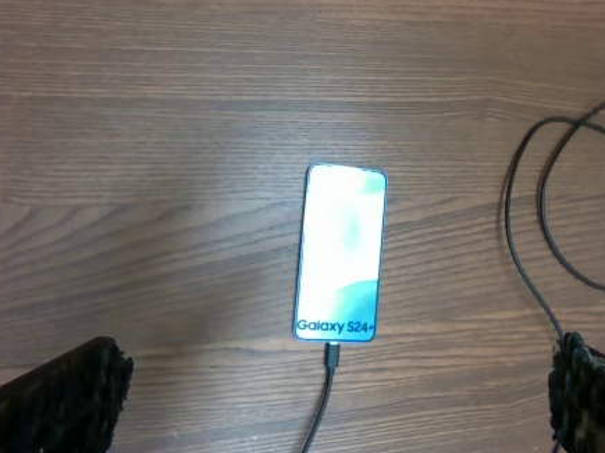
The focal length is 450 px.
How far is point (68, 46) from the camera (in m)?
0.370
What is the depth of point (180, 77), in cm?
39.3
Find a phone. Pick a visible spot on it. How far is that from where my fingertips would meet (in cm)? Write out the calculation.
Where the fingertips would meet: pixel (340, 363), depth ≈ 9.5 cm
Phone: pixel (345, 202), depth ≈ 41.6 cm
Forward = object depth − fingertip depth = 41.6 − 9.5 = 32.1 cm
Right of the fingertips ≈ 0.2 cm
Down from the fingertips ≈ -3.5 cm
Straight-line distance = √(forward² + right² + down²) = √(32.1² + 0.2² + (-3.5)²) = 32.3 cm
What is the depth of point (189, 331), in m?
0.380
